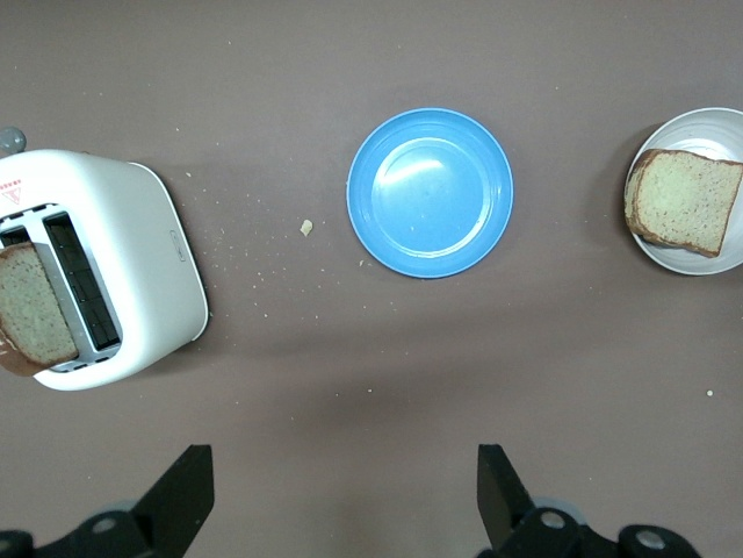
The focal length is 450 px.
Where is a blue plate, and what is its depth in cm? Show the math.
Position in the image: (430, 194)
Opposite edges: (430, 108), (430, 277)
Apparent size = 277 - 108 = 169 px
Physical size: about 19.8 cm
Distance = focal length * physical size / apparent size = 450 * 19.8 / 169 = 52.7 cm
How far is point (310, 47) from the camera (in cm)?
53.0
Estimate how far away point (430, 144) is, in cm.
53.6
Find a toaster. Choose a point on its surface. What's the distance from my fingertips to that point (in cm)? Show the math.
Where the fingertips would meet: at (346, 454), depth: about 16.4 cm
Toaster: at (99, 217), depth: about 40.2 cm
Forward = object depth - fingertip depth = 40.2 - 16.4 = 23.8 cm
Right of the fingertips: about -23.9 cm
Down from the fingertips: about -12.2 cm
Total distance = sqrt(forward^2 + right^2 + down^2) = sqrt(23.8^2 + (-23.9)^2 + (-12.2)^2) = 35.9 cm
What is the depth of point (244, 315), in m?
0.574
